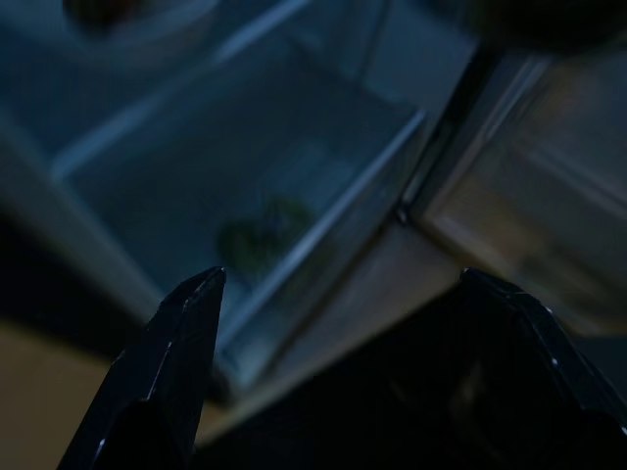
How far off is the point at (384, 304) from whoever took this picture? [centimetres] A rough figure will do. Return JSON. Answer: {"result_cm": 83}
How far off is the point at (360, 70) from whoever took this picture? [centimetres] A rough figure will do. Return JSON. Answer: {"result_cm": 63}
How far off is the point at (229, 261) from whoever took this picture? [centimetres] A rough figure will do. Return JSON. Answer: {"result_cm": 63}
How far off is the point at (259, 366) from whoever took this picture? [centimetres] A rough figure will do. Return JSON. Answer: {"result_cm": 68}
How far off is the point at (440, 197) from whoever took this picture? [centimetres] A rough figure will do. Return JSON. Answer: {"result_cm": 79}
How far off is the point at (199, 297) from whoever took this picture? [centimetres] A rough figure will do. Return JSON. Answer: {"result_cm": 9}
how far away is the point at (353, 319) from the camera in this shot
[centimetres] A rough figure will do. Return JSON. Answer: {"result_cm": 81}
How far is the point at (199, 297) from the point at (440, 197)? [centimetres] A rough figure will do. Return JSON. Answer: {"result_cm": 76}
